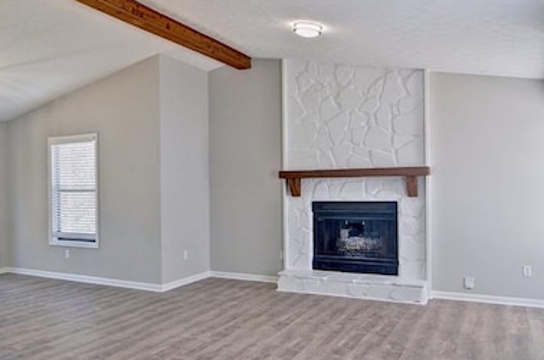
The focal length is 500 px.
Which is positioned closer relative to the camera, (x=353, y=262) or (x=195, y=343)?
(x=195, y=343)

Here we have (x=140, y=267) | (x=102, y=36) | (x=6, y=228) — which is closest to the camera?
(x=102, y=36)

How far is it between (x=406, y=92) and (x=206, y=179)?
9.66ft

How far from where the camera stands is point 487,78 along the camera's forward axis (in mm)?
5844

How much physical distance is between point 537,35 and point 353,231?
3.23 meters

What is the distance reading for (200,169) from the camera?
7.10 meters

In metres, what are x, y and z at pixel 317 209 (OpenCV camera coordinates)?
(0.58, 0.40, 6.66)

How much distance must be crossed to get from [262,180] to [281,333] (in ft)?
9.40

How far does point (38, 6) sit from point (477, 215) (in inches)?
198

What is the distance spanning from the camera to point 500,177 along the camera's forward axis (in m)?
5.79

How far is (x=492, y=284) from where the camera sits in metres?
5.79

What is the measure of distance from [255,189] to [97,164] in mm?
2208

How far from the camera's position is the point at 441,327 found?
473 centimetres

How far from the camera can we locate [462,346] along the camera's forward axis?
417 cm

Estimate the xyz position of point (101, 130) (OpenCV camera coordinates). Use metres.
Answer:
(-2.34, -0.68, 6.70)

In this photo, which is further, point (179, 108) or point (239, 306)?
point (179, 108)

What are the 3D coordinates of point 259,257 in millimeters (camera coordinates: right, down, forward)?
(-180, 1076, 6931)

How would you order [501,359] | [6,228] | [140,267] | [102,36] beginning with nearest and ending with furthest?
[501,359]
[102,36]
[140,267]
[6,228]

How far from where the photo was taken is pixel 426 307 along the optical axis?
5530mm

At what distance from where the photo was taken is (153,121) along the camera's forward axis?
6.28 meters

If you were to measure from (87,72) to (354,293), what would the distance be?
433 cm

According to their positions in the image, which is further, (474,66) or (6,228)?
(6,228)

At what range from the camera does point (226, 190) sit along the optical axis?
718 centimetres
